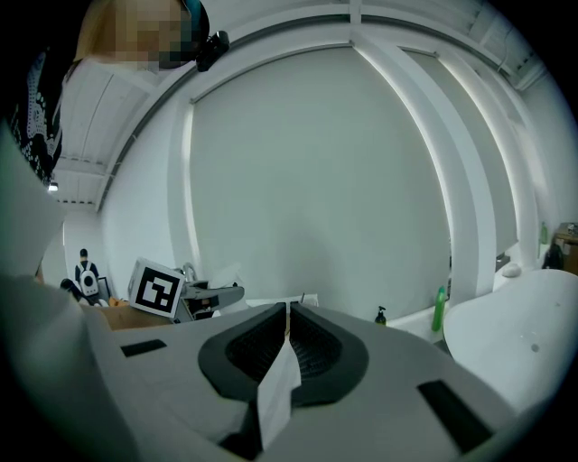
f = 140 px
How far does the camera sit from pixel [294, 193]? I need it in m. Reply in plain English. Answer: Pixel [294, 193] is at a depth of 0.671m.
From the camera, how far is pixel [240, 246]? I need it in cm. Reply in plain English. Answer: The camera is separated from pixel [240, 246] by 75.1cm.
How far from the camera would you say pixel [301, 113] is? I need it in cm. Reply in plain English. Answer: From the viewpoint of this photo, pixel [301, 113] is 64.1cm away.
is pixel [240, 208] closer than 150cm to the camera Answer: Yes.
